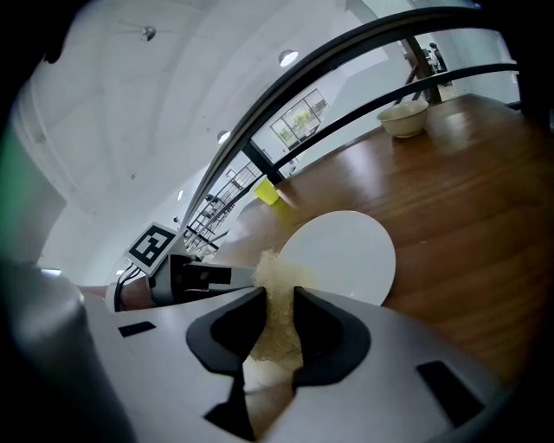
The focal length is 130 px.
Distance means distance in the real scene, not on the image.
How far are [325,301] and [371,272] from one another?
0.219ft

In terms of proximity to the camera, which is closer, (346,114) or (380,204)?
(380,204)

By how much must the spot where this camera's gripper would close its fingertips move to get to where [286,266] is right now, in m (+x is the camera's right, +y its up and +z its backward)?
(0.014, 0.015, -0.008)

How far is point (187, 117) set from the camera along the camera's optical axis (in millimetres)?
2691

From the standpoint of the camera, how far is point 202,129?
3.31m

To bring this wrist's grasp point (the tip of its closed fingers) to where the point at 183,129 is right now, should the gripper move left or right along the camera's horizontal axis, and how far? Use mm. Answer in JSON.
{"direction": "left", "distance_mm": 2831}

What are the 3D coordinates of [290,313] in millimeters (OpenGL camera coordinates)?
(9, -78, -100)

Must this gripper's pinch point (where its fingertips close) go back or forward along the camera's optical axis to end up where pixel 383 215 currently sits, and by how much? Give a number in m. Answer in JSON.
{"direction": "forward", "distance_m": 0.032}

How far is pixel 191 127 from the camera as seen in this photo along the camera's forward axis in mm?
3030

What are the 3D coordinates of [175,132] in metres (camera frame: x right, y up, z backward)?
(-3.014, 2.624, -2.738)

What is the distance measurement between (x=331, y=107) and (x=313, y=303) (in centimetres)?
211.1

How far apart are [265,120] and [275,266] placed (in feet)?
1.77

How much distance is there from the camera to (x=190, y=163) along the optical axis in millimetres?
3679

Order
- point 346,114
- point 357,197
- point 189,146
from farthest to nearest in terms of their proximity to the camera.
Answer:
point 189,146 > point 346,114 > point 357,197

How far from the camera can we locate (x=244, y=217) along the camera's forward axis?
0.55 m

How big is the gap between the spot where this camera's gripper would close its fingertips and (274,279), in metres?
0.006

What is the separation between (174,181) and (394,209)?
16.893 feet

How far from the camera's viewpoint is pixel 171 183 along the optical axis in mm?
3506

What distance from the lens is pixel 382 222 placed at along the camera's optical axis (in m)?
0.13

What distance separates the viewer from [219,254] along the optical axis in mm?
473

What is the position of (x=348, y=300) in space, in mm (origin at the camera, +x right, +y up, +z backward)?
(45, -51, -72)

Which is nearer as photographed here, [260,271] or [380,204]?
[260,271]

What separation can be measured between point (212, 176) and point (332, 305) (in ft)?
2.76

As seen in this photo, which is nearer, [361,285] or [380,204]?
[361,285]

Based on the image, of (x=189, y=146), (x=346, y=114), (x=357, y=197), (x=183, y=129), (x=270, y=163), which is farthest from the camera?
(x=189, y=146)

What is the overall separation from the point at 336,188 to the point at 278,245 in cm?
16.0

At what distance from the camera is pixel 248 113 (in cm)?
41.1
